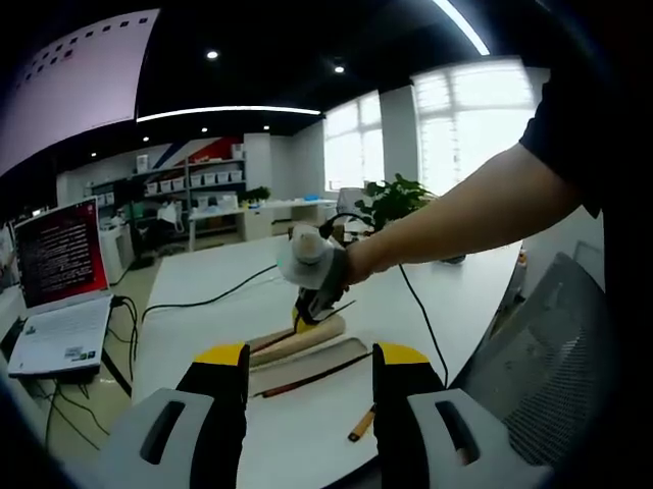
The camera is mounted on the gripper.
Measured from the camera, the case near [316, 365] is 35.5 centimetres away.
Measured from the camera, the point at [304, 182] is 541.6 centimetres away.
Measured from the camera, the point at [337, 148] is 400.3 centimetres away.
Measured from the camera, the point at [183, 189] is 459.6 centimetres away.
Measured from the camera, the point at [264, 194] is 343.9 centimetres away.
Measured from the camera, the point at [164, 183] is 436.3 centimetres away.
